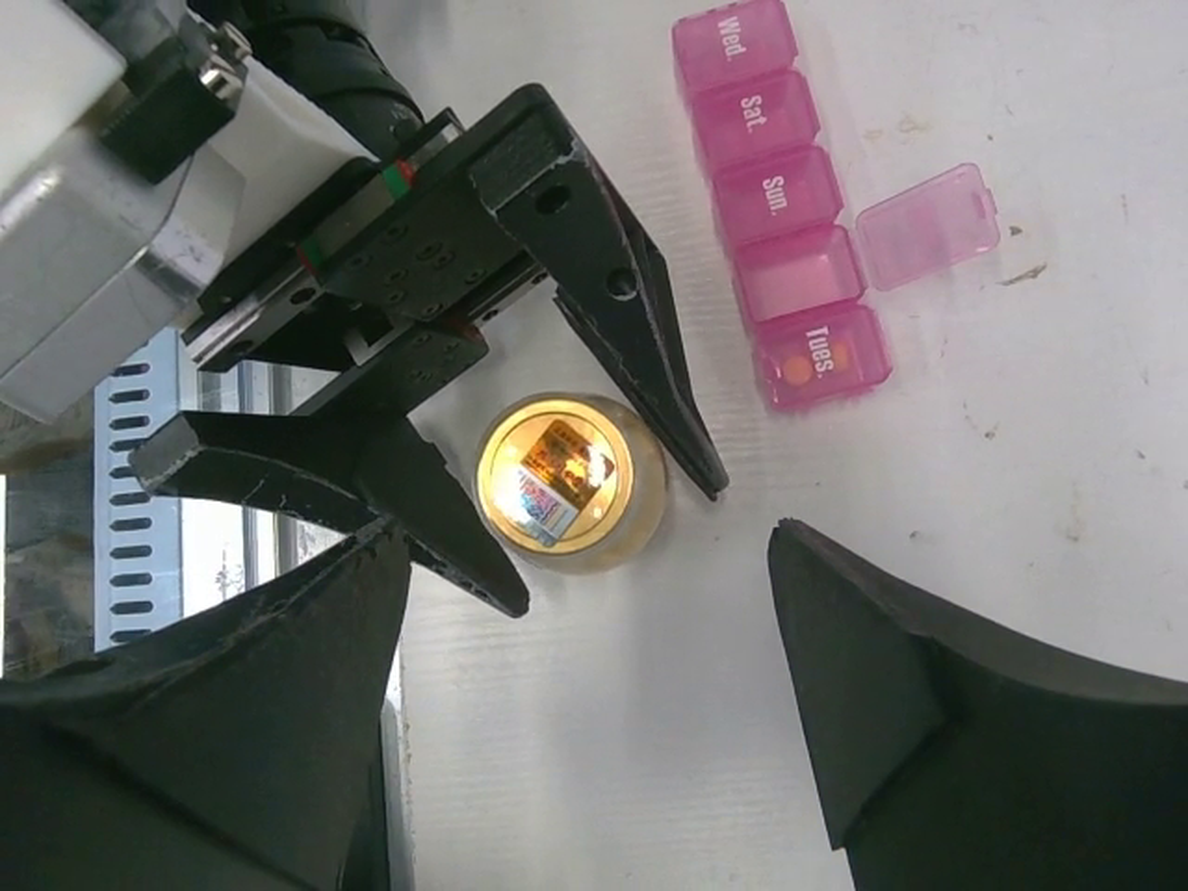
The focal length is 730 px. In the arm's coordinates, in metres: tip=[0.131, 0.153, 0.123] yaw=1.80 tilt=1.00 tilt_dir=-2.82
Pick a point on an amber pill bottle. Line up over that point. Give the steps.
Amber pill bottle: at (567, 481)
Spot straight below the gripper: (599, 536)
Gap right in the image ≈ -0.007 m
Gap up in the image ≈ 0.013 m
Image right, in the arm's axes = (cos(yaw), sin(yaw)) = (cos(1.80), sin(1.80)) = (-0.227, 0.974)
Image up, in the arm's axes = (-sin(yaw), cos(yaw)) = (-0.974, -0.227)
Move = gap right × image right + gap up × image up = -0.007 × (-0.227, 0.974) + 0.013 × (-0.974, -0.227) = (-0.011, -0.010) m
Target = tip + move = (0.131, 0.153) + (-0.011, -0.010) = (0.120, 0.143) m
Length of the move = √((-0.011)² + (-0.010)²) = 0.015 m
Lined up to begin with (within 0.02 m)? 0.015 < 0.02, so yes
